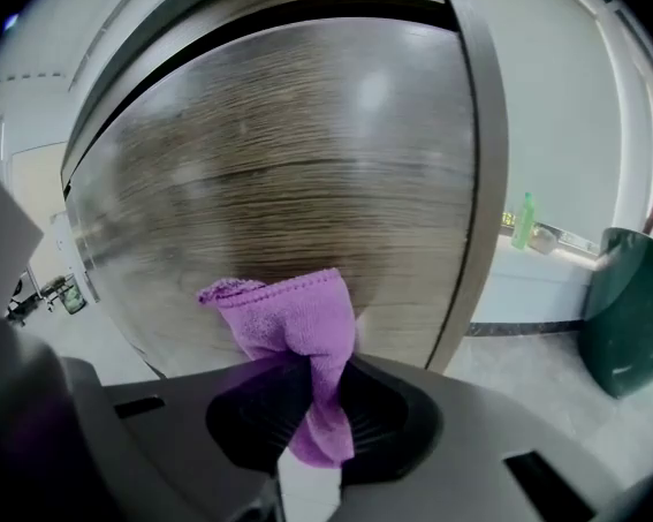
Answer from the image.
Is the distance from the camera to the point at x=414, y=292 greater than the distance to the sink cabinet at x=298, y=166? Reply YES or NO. YES.
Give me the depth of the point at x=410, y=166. ~6.8 centimeters.
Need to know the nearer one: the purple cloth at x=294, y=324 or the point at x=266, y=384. The point at x=266, y=384.
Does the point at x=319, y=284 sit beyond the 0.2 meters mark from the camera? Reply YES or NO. NO.
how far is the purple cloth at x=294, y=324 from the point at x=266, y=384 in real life ~3.3 centimeters.
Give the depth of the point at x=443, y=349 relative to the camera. ~11.4 centimeters.
